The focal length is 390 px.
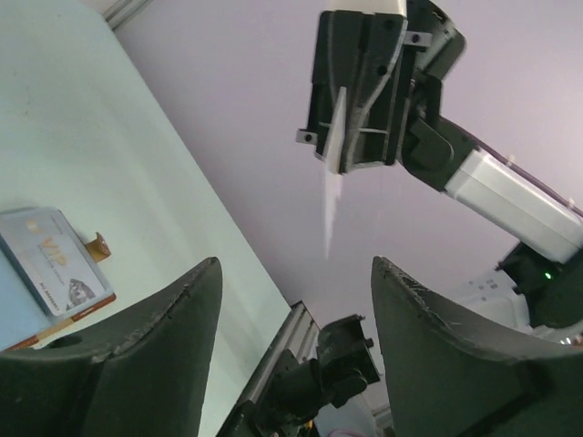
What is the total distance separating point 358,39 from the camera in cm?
25.9

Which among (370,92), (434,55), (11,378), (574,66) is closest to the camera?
(11,378)

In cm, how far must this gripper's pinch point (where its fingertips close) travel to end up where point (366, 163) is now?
13.7

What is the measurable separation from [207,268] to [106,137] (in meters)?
0.487

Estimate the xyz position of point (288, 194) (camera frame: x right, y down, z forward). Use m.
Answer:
(-0.006, -0.050, 0.818)

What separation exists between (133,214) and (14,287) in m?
0.216

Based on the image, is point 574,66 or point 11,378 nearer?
point 11,378

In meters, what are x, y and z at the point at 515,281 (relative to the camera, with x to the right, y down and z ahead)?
(0.262, 0.074, 0.449)

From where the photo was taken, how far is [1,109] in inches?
15.57

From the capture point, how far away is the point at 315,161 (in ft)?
2.618

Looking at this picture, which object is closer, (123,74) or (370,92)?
(370,92)

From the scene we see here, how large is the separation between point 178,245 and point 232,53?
455mm

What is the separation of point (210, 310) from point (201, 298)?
0.045 feet

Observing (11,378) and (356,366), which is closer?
(11,378)

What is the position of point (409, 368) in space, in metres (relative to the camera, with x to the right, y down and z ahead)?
(0.029, 0.037, 0.094)

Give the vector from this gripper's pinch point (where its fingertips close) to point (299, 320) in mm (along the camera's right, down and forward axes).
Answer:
(14, 184, 628)

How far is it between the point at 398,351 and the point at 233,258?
59.1cm

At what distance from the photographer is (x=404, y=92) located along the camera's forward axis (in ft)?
0.937

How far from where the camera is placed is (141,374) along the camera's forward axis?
0.235ft

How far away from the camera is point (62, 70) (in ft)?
1.779

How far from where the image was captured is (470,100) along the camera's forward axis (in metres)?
0.712

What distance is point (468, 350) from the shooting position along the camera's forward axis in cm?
6.4

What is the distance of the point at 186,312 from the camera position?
0.325 feet

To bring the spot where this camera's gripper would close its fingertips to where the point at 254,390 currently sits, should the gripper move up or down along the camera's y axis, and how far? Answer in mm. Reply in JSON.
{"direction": "down", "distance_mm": 201}

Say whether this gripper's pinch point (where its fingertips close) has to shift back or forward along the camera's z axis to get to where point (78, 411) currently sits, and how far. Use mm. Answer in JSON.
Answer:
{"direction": "back", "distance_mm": 93}

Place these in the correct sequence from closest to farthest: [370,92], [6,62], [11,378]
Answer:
[11,378] → [370,92] → [6,62]

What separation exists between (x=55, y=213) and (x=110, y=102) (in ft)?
1.053
